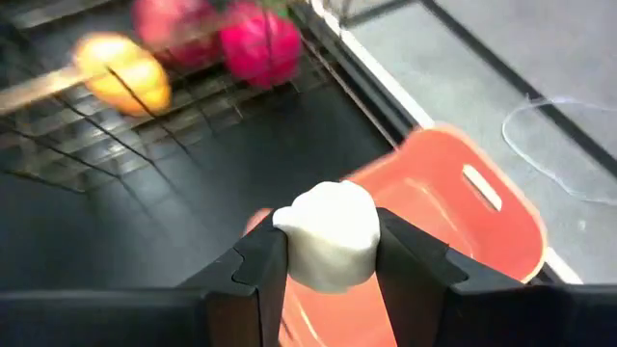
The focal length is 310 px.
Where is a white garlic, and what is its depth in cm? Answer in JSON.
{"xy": [330, 234], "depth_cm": 8.8}
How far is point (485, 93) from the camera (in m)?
1.299
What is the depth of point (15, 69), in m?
0.298
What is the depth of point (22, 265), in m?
0.220
